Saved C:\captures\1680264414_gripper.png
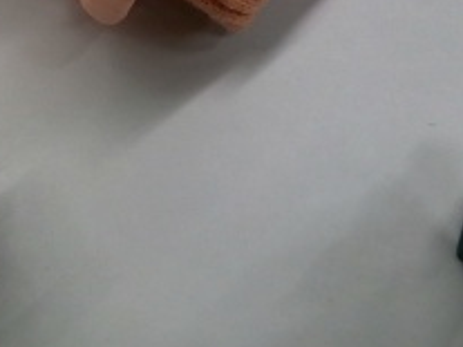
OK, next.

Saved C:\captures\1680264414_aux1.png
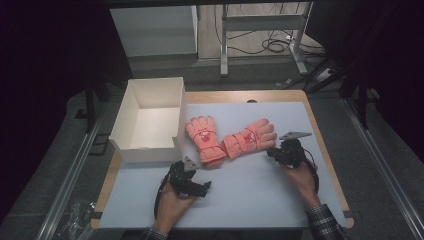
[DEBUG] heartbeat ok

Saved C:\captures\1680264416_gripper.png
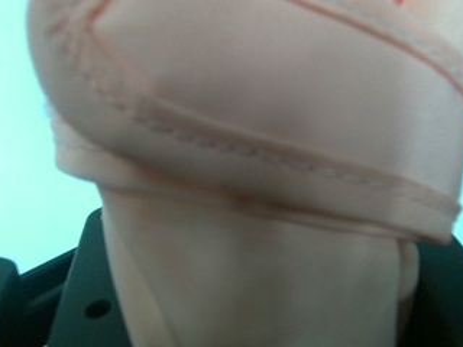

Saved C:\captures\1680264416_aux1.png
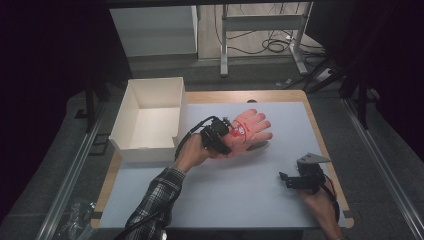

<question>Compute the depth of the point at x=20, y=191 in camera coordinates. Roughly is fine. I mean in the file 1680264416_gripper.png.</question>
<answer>6 inches</answer>
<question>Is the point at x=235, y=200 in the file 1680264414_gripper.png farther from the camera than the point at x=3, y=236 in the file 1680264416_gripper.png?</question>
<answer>no</answer>
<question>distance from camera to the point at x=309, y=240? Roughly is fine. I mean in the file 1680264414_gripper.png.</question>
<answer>4 inches</answer>
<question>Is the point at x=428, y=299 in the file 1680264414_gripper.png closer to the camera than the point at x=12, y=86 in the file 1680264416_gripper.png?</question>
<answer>yes</answer>
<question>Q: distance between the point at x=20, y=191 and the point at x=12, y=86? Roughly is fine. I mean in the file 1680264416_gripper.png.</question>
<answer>2 inches</answer>
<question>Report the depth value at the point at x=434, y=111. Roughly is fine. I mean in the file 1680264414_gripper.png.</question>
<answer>5 inches</answer>
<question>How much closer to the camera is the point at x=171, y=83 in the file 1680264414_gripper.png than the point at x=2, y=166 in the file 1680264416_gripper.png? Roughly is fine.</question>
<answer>2 inches</answer>
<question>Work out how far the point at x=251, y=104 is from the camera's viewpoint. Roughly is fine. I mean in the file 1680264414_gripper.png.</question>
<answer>4 inches</answer>
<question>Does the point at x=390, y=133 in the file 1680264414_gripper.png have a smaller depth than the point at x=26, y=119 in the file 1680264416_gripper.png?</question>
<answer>yes</answer>
